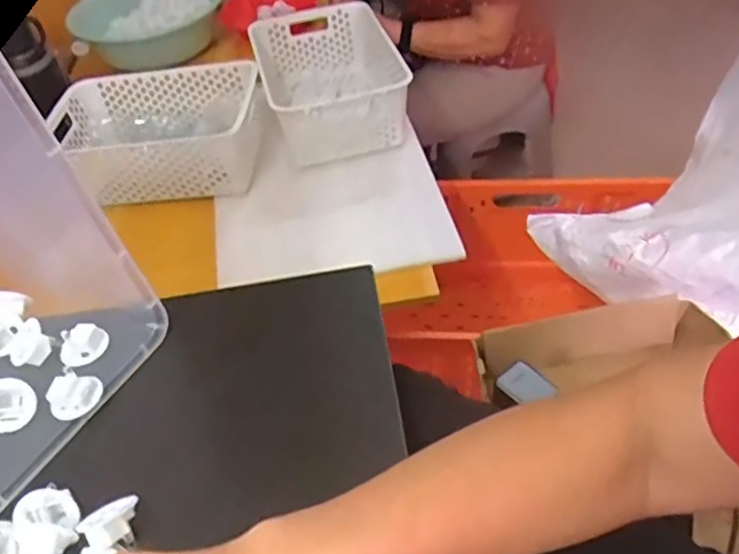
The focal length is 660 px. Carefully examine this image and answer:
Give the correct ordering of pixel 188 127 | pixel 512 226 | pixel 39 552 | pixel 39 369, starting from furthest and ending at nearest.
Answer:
pixel 512 226 > pixel 188 127 > pixel 39 369 > pixel 39 552

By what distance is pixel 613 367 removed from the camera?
0.899 metres

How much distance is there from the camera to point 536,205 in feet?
4.288

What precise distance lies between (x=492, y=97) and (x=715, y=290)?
0.747 meters

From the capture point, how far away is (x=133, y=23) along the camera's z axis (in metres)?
1.234

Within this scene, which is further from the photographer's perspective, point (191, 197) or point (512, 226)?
point (512, 226)

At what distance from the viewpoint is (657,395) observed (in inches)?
12.24

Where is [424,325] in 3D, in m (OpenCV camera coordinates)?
(0.120, 0.106, 1.441)

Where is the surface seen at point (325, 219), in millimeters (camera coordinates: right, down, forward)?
(-63, -83, 949)

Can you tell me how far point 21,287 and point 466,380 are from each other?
761 millimetres

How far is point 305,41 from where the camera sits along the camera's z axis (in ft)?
3.769

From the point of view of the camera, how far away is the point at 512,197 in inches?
51.27

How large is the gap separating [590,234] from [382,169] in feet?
1.035

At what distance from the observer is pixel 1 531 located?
35.9 cm

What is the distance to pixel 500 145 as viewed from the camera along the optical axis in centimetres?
165.3

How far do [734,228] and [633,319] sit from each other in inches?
7.84

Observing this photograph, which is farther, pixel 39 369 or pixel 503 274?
pixel 503 274

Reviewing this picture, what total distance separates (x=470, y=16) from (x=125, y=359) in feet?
3.431

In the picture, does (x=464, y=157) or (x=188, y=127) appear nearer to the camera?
(x=188, y=127)

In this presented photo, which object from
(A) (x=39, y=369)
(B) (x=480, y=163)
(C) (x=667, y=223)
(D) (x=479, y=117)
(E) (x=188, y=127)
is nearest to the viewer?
(A) (x=39, y=369)

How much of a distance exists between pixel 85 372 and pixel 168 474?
0.384ft

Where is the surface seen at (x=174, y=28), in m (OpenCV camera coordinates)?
(-0.354, -0.453, 1.200)

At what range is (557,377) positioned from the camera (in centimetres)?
90.8
